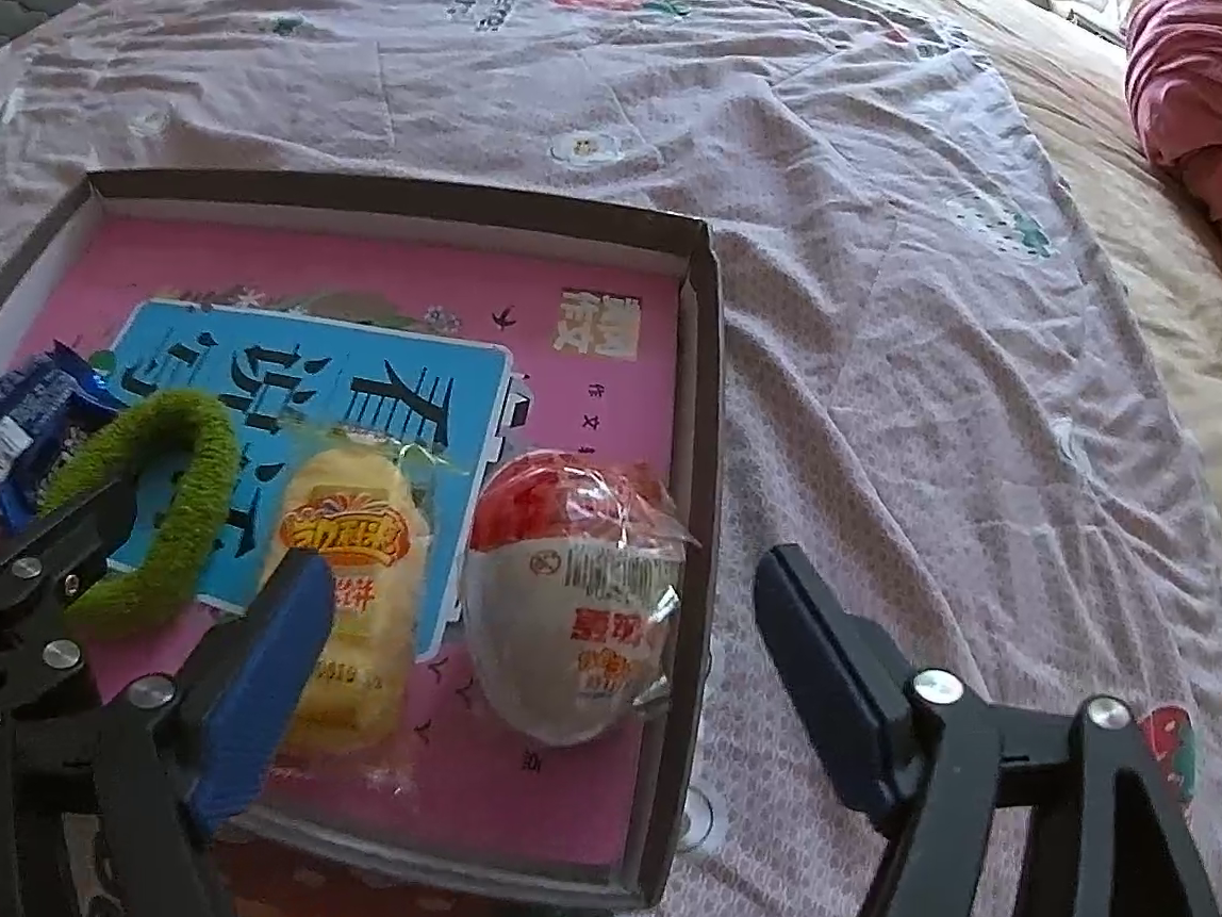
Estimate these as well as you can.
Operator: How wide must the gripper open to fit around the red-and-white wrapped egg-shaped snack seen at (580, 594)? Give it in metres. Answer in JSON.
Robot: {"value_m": 0.048}
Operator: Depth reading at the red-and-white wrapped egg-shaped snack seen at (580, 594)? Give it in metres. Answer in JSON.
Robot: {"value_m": 0.130}
